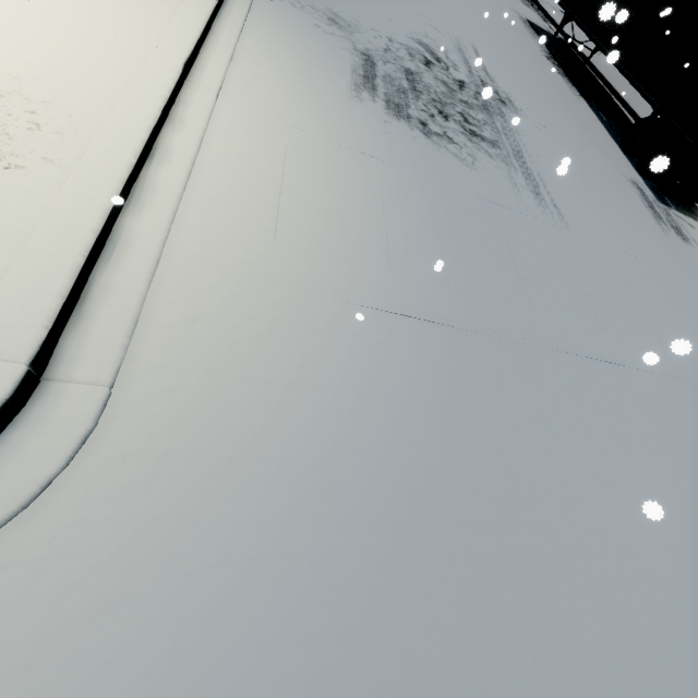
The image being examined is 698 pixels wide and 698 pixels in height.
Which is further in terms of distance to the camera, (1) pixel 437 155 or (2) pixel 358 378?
(1) pixel 437 155

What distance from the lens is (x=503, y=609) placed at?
2709mm

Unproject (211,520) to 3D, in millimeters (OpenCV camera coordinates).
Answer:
(-911, 1134, 2305)

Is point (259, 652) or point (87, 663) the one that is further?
point (259, 652)

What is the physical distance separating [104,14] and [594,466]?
7.81 meters

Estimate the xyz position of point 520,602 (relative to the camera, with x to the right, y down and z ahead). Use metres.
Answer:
(1.37, 2.02, 2.78)

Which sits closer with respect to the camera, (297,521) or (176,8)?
(297,521)

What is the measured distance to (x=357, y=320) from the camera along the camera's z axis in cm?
363

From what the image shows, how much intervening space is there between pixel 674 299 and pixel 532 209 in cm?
346

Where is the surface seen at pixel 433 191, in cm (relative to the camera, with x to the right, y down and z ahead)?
(135, -251, 556)

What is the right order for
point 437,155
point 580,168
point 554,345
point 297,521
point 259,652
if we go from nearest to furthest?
point 259,652, point 297,521, point 554,345, point 437,155, point 580,168

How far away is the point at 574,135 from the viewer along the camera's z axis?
1031 cm

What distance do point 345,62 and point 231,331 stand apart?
6.71m

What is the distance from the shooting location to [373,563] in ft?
8.31

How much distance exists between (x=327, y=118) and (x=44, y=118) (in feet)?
12.2

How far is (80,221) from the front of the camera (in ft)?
8.85

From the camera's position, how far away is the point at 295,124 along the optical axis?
199 inches

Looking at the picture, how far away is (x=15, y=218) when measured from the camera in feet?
8.41

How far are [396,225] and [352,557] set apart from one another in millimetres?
3911

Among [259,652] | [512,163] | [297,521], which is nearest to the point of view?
[259,652]

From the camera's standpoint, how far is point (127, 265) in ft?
9.50

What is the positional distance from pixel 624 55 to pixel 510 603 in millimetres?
17608

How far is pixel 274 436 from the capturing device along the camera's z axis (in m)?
2.72
